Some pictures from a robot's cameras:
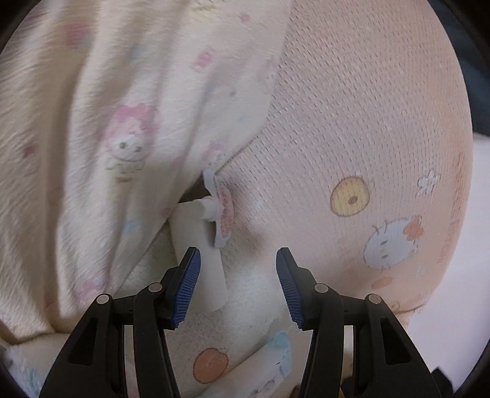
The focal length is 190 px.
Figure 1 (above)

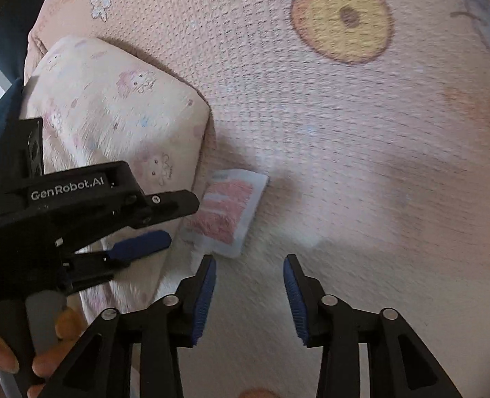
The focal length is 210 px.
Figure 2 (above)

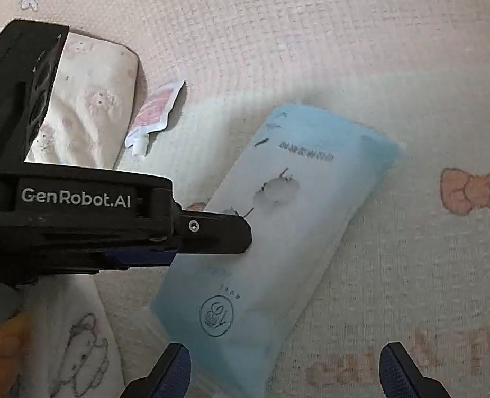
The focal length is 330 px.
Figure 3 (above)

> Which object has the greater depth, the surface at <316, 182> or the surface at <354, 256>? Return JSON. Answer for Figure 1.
{"result": "surface at <354, 256>"}
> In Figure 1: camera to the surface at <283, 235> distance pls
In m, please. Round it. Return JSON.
{"result_m": 0.26}
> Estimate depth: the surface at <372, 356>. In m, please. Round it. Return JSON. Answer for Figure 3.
{"result_m": 0.14}
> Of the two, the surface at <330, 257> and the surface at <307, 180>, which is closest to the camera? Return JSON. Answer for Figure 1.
{"result": "surface at <307, 180>"}
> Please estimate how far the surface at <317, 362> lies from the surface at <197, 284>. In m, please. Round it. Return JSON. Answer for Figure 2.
{"result_m": 0.13}
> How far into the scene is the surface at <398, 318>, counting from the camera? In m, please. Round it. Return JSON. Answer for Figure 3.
{"result_m": 0.14}
